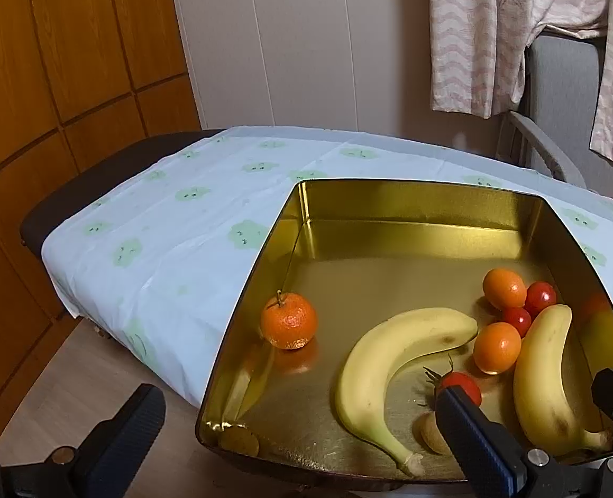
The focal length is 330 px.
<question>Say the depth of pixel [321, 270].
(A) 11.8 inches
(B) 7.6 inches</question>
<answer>A</answer>
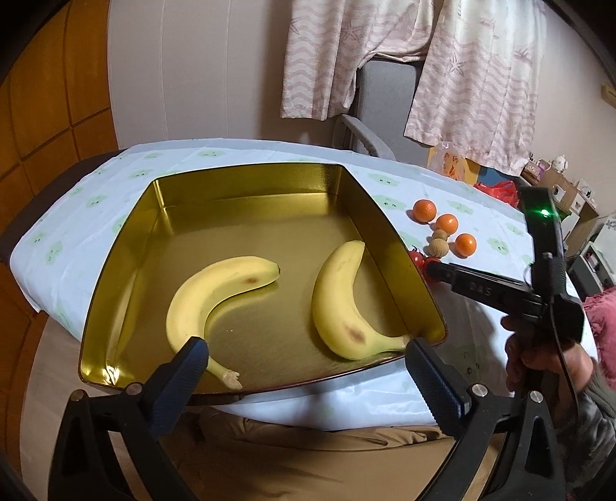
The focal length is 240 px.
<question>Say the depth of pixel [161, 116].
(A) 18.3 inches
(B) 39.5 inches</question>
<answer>B</answer>
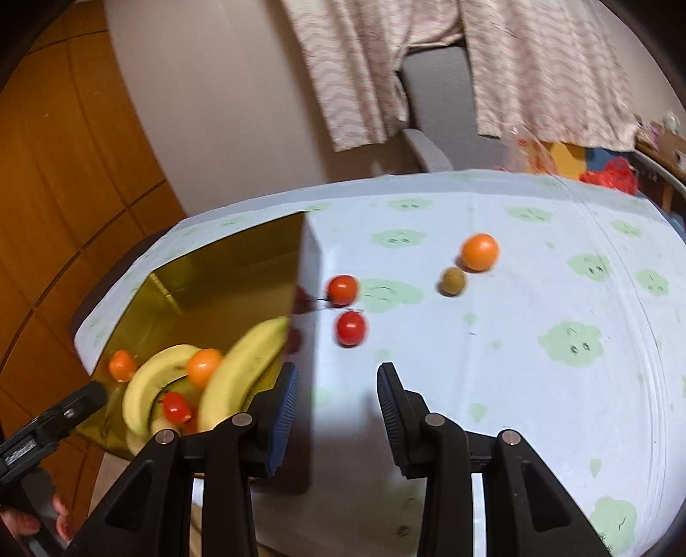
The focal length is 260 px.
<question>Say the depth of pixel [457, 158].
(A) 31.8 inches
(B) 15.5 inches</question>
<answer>A</answer>
